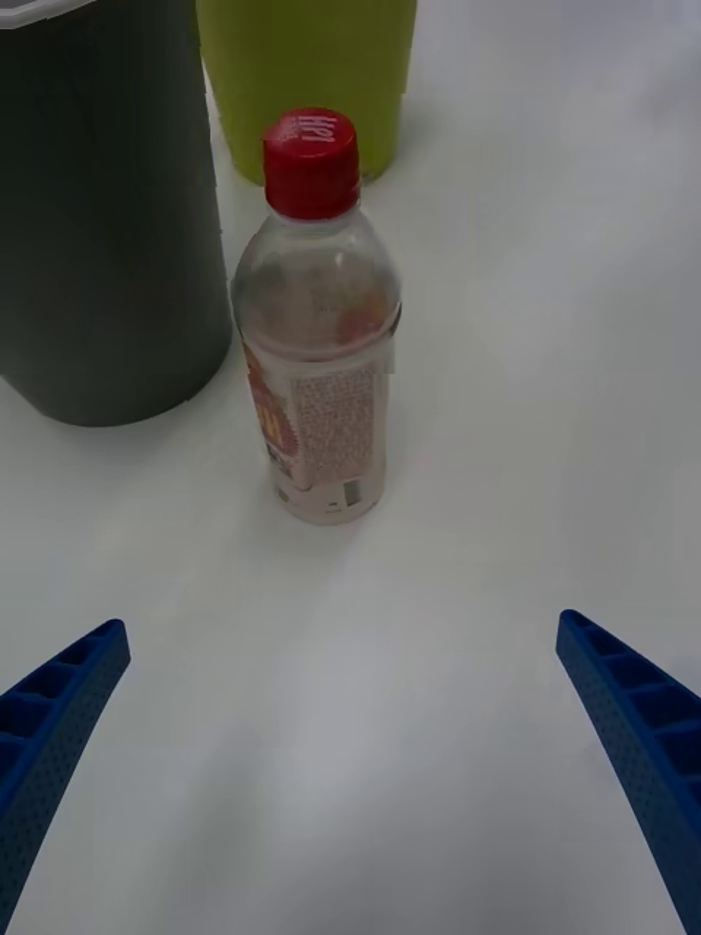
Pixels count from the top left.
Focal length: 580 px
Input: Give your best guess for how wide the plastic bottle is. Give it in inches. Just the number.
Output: 2.6
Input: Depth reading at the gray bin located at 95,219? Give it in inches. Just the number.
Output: 10.0
